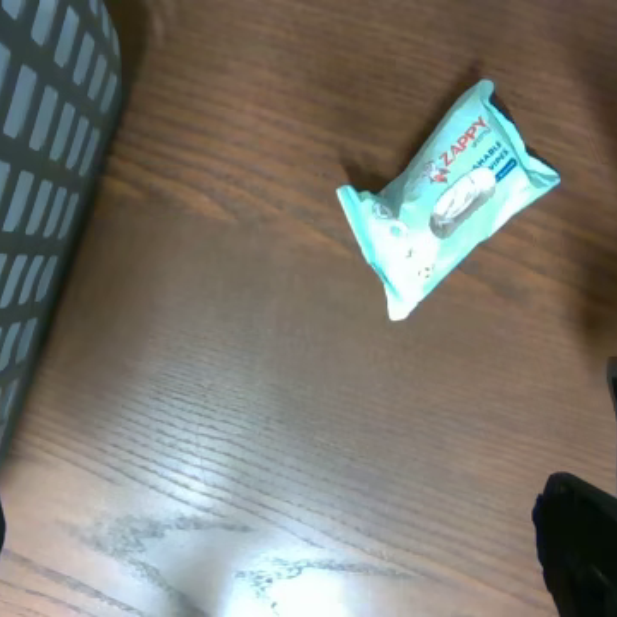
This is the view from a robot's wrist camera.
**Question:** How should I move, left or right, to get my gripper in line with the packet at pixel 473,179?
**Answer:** right

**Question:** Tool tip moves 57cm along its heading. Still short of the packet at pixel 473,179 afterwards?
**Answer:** No.

